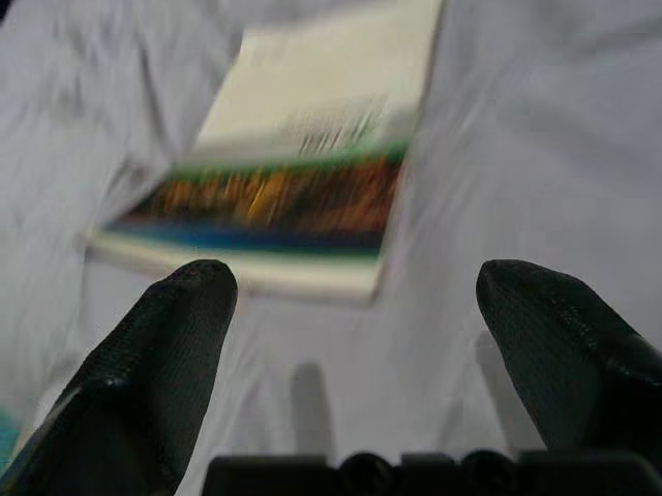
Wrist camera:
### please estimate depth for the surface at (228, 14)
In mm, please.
431 millimetres

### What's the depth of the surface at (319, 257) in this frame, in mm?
206 millimetres

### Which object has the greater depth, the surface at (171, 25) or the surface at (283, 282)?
the surface at (171, 25)

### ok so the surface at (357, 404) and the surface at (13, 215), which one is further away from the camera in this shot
the surface at (13, 215)

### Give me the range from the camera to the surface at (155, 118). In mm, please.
395 millimetres

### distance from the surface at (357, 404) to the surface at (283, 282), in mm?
72 millimetres

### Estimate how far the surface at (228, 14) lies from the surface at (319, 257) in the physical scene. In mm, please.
348 millimetres

